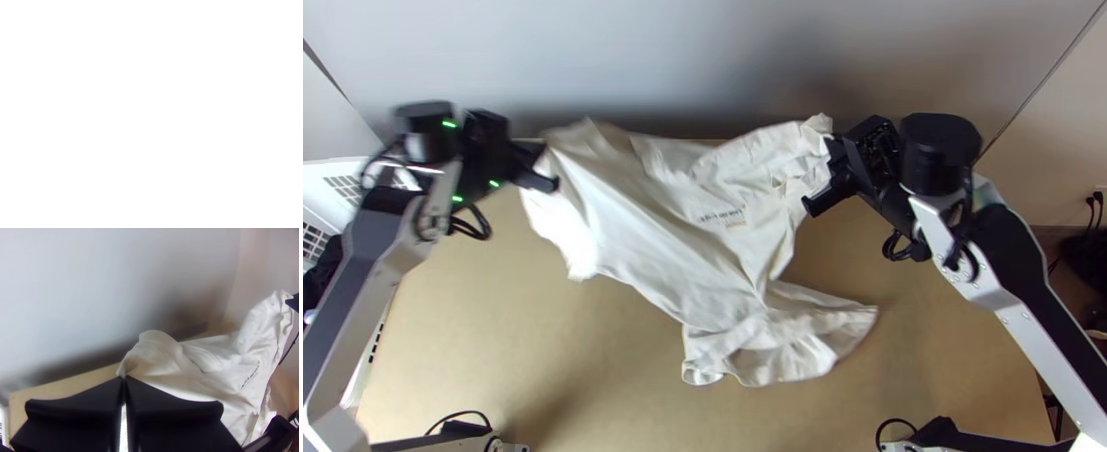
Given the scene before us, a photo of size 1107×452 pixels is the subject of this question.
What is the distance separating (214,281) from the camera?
2.621 feet

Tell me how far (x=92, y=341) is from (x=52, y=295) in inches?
11.20

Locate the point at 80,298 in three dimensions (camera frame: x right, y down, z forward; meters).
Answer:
(-0.252, -0.157, 0.473)

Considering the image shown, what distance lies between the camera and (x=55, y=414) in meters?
0.033

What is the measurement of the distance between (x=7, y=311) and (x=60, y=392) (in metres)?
0.373

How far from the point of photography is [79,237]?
1.105ft

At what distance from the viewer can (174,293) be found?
0.693m

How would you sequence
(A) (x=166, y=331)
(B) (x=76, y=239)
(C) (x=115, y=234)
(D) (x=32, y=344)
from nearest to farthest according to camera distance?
(B) (x=76, y=239)
(C) (x=115, y=234)
(D) (x=32, y=344)
(A) (x=166, y=331)

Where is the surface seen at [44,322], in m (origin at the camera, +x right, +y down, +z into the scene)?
(-0.402, -0.071, 0.443)

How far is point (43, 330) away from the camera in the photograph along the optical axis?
45.9 cm

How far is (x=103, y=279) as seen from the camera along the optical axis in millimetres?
476

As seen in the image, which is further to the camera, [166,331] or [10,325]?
[166,331]

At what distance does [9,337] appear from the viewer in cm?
37.8

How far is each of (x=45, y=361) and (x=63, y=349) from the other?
4.69 inches

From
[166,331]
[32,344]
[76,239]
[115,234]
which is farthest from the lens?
[166,331]

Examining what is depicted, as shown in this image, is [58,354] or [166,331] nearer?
[58,354]

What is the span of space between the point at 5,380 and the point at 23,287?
21.88 inches

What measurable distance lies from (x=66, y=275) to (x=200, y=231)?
646 millimetres

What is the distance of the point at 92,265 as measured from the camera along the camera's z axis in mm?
419

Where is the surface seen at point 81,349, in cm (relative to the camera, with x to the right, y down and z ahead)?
(-31.5, 4.3, 61.0)

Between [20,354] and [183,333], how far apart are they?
943 millimetres

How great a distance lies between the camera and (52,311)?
17.21 inches

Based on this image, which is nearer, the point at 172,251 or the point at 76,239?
the point at 76,239
